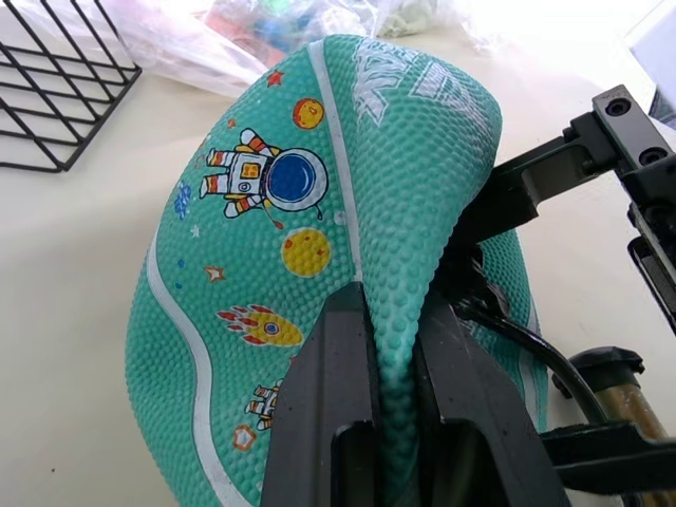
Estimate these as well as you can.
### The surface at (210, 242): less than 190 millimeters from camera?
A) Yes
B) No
A

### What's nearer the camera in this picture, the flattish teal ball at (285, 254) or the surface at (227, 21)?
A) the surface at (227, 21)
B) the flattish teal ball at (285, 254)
B

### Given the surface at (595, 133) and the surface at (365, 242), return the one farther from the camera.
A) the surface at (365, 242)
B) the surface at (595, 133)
B

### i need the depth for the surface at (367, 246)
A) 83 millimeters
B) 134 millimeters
A

